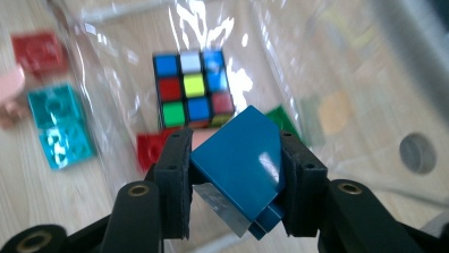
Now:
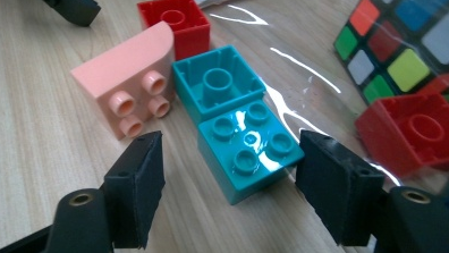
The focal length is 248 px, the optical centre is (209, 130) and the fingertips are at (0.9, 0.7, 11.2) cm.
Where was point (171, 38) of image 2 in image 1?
[21, 81]
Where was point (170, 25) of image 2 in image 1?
[30, 62]
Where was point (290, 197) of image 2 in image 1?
[90, 170]
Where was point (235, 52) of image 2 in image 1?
[68, 91]
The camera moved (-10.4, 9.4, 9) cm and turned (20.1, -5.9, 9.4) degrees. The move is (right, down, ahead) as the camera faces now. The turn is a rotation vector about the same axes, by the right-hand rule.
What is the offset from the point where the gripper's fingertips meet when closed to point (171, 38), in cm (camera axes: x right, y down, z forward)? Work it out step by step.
Same point in image 1: (21, 81)
Lens distortion: small
With the camera's turn undone = (21, 81) rotated by (-20.1, 5.9, -9.4) degrees = (58, 197)
Shift in y = 197 - 38 = 159 px
Pixels from centre = 197 - 130 = 67 px
Depth = (focal length · move down - pixels from centre · move ahead) / shift = (248 · 9.4 - 67 · 9) / 159 = (2331.2 - 603) / 159 = 1728.2 / 159 = 10.9 cm
Right of the camera = (x - centre x) · depth / focal length = (171 - 209) · 10.9 / 248 = -1.7 cm
Down from the camera = (y - centre y) · depth / focal length = (38 - 130) · 10.9 / 248 = -4.0 cm
From the fingertips = (right, down, depth) - fingertips = (-1.7, -4.0, 10.9) - (0.9, 0.7, 11.2) = (-2.6, -4.7, -0.3) cm
Between the fingers? no
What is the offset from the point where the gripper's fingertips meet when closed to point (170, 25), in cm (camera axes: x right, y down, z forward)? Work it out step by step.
Same point in image 1: (30, 62)
Lens distortion: small
With the camera's turn undone = (30, 62) rotated by (-20.1, 5.9, -9.4) degrees = (67, 178)
Shift in y = 178 - 25 = 153 px
Pixels from centre = 178 - 130 = 48 px
Depth = (focal length · move down - pixels from centre · move ahead) / shift = (248 · 9.4 - 48 · 9) / 153 = (2331.2 - 432) / 153 = 1899.2 / 153 = 12.4 cm
Right of the camera = (x - centre x) · depth / focal length = (170 - 209) · 12.4 / 248 = -2.0 cm
Down from the camera = (y - centre y) · depth / focal length = (25 - 130) · 12.4 / 248 = -5.2 cm
From the fingertips = (right, down, depth) - fingertips = (-2.0, -5.2, 12.4) - (0.9, 0.7, 11.2) = (-2.9, -5.9, 1.2) cm
Between the fingers? no
